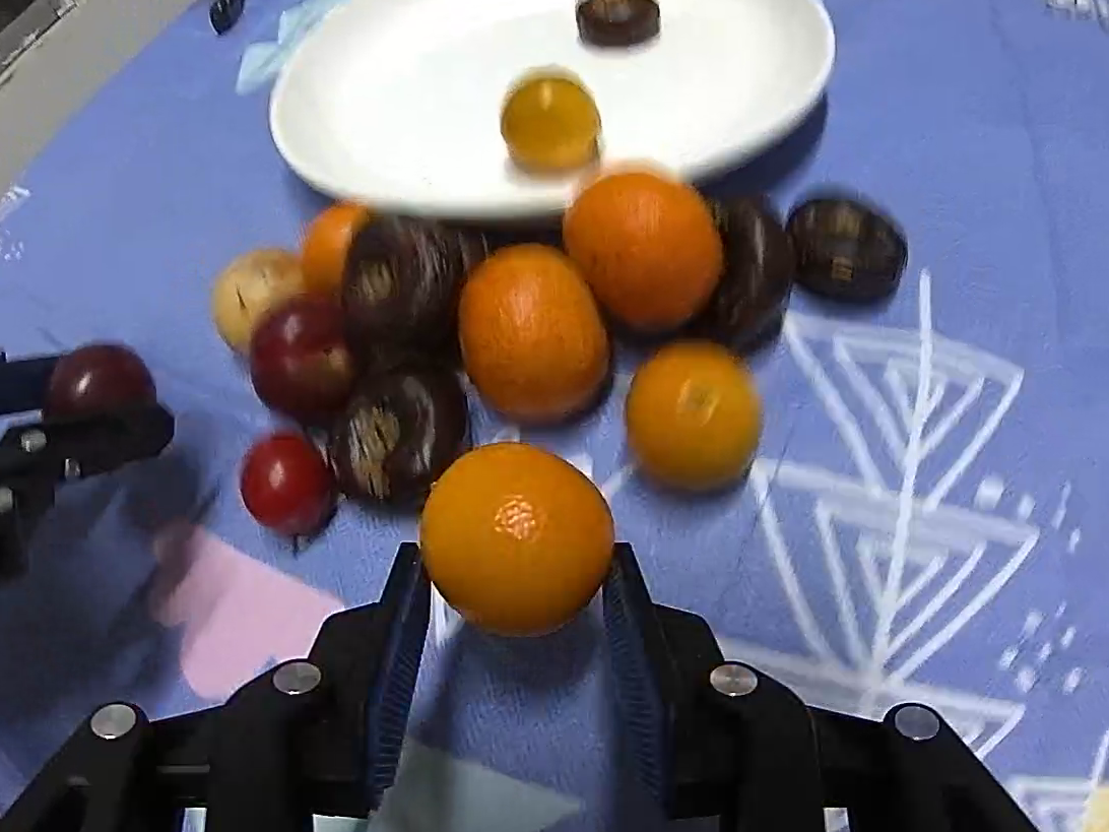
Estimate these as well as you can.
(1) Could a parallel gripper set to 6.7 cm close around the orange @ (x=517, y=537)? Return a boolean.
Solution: true
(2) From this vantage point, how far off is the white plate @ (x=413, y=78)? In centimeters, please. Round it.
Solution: about 28 cm
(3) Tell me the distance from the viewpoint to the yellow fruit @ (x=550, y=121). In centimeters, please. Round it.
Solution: about 20 cm
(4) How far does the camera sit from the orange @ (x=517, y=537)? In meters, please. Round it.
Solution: about 0.10 m
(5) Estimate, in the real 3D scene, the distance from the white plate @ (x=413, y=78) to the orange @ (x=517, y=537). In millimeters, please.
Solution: about 256 mm
